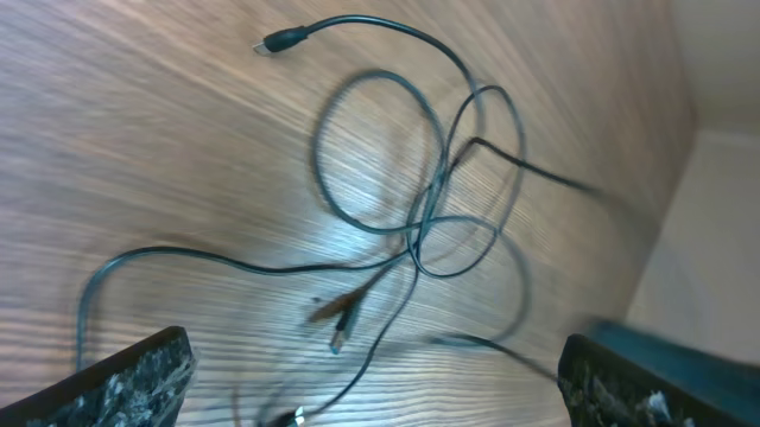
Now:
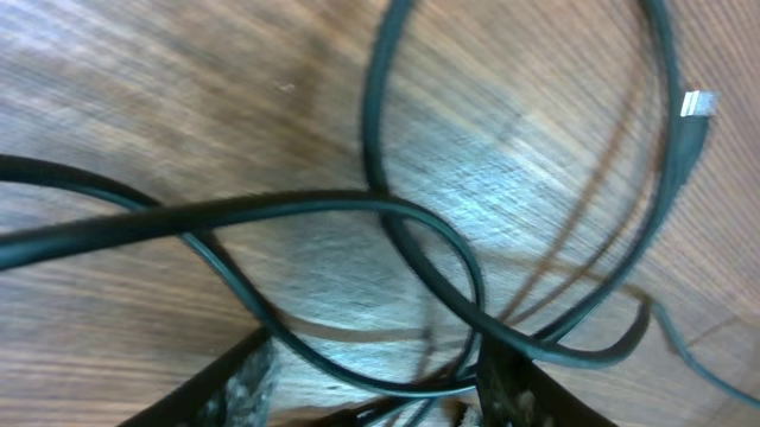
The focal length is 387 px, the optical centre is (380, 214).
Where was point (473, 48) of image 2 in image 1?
[233, 63]
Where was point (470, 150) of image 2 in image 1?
[244, 111]
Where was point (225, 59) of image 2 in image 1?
[112, 69]
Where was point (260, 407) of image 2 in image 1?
on the gripper
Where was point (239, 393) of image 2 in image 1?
on the gripper
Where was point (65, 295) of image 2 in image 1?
[35, 180]
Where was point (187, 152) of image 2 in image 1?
[97, 109]
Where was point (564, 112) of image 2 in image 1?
[292, 93]
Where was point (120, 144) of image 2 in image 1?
[64, 104]
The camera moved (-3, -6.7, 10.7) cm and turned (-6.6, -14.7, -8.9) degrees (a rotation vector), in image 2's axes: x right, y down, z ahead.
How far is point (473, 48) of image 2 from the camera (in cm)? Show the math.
Same point in image 1: (233, 63)
Lens distortion: small
Without the rotation = (233, 63) rotated by (6.6, 14.7, 8.9) degrees = (361, 5)
Shift in x = 361 - 473 = -112 px
Pixels from centre = 361 - 380 = -19 px
Depth = (focal length * move right - pixels from centre * move ahead) / shift = (387 * (-3) - (-19) * 10.7) / (-112) = (-1161 - (-203.3)) / (-112) = -957.7 / (-112) = 8.6 cm
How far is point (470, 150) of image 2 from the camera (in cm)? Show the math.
Same point in image 1: (244, 111)
Lens distortion: small
Without the rotation = (244, 111) rotated by (6.6, 14.7, 8.9) degrees = (365, 56)
Shift in x = 365 - 470 = -105 px
Pixels from centre = 365 - 380 = -15 px
Depth = (focal length * move right - pixels from centre * move ahead) / shift = (387 * (-3) - (-15) * 10.7) / (-105) = (-1161 - (-160.5)) / (-105) = -1000.5 / (-105) = 9.5 cm
